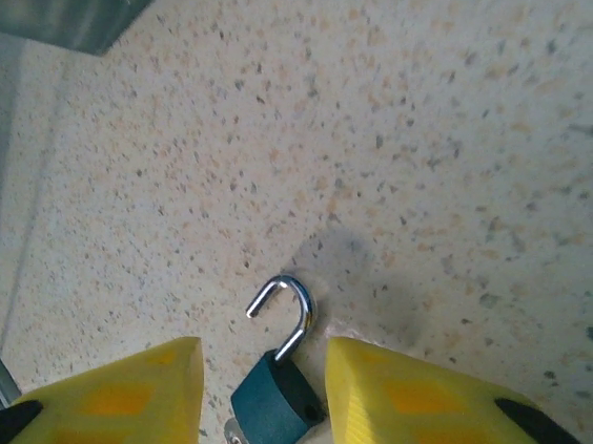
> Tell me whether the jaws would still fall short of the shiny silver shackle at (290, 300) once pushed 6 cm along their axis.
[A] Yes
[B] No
[B]
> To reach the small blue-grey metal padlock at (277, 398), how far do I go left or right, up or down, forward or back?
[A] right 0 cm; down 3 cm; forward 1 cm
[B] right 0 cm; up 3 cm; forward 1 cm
[A]
